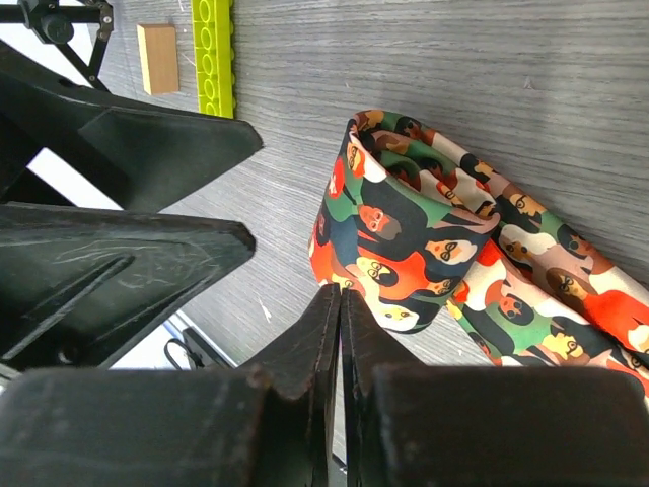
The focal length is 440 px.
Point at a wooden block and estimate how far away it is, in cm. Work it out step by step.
Location: (157, 36)
Edge pixels: (141, 60), (176, 57)
Size in the image = sqrt((176 - 141)^2 + (60 - 57)^2) = 35 px
Physical size ≈ 2.6 cm
Depth = focal length * physical size / size in the image = 440 * 2.6 / 35 = 32.7 cm
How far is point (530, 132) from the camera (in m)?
0.160
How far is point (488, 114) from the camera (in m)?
0.170
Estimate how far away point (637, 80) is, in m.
0.131
